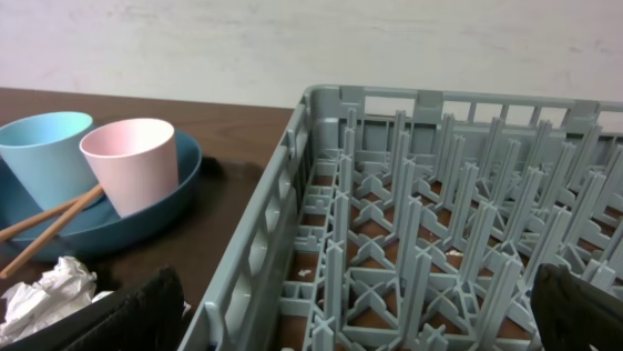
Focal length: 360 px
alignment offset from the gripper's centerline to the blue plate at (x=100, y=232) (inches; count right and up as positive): (-7.8, -3.8)
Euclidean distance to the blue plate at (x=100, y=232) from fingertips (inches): 10.7
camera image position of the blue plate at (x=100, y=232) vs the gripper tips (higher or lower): higher
